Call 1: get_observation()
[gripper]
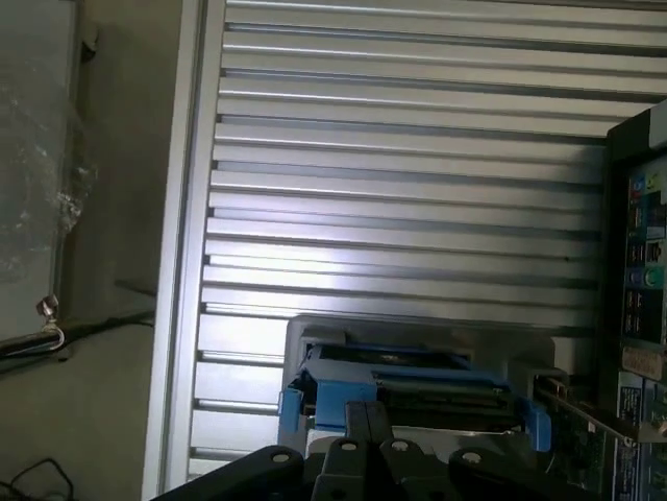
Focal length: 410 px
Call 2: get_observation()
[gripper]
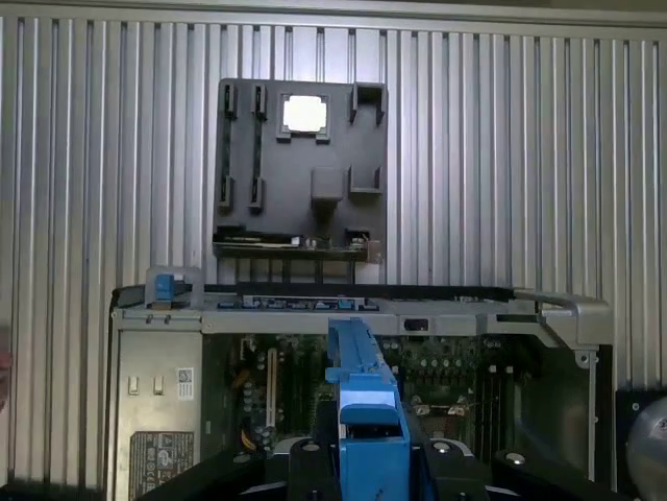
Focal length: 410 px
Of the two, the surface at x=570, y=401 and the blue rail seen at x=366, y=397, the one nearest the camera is the blue rail seen at x=366, y=397.
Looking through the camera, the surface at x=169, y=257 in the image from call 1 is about 34 centimeters away.
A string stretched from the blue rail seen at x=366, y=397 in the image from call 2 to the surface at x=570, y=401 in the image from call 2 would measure 35 centimeters.
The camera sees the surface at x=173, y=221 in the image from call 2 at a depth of 49 centimeters.
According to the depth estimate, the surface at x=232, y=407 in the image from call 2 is 44 centimeters from the camera.
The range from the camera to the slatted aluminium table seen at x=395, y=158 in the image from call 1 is 34 centimeters.
